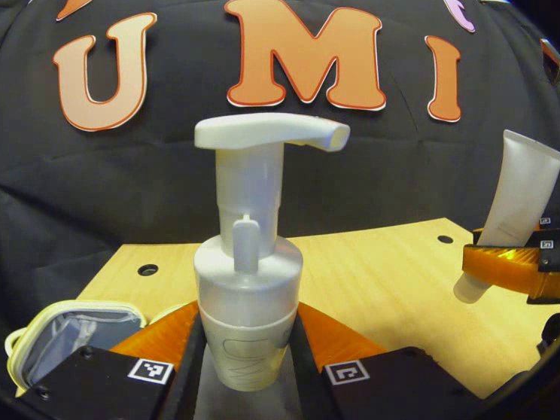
point (172,284)/point (65,251) farther from lens: point (65,251)
point (131,121) depth (from camera): 42.4 centimetres
point (248,364) z-depth: 10.6 centimetres
camera distance difference point (189,153) vs point (293,323): 38.8 centimetres
point (74,267) camera range: 54.7 centimetres
point (293,323) ↔ point (189,153) distance: 48.9 centimetres
